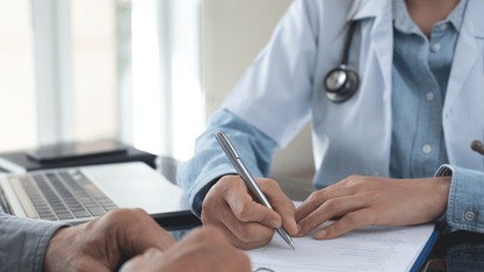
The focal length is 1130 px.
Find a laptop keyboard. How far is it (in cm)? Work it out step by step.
Position in the image: (65, 195)
Endpoints: (21, 184), (116, 206)
Apparent span = √((116 − 21)² + (206 − 184)²) = 98 px
True span ≈ 11.2 cm
Distance = focal length × true span ÷ apparent span = 1130 × 11.2 ÷ 98 = 129.1 cm
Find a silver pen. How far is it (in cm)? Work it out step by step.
Position in the image: (248, 179)
Endpoints: (217, 131), (294, 249)
Apparent span = √((294 − 217)² + (249 − 131)²) = 141 px
True span ≈ 13.8 cm
Distance = focal length × true span ÷ apparent span = 1130 × 13.8 ÷ 141 = 110.6 cm
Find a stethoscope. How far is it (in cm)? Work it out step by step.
Position in the image: (342, 73)
Endpoints: (337, 102), (354, 20)
Apparent span = √((354 − 337)² + (102 − 20)²) = 84 px
True span ≈ 10.9 cm
Distance = focal length × true span ÷ apparent span = 1130 × 10.9 ÷ 84 = 146.6 cm
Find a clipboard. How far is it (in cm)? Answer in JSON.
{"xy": [356, 256], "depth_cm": 101.7}
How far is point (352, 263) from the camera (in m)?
0.996
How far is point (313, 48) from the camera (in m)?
1.499
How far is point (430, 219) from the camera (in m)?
1.137
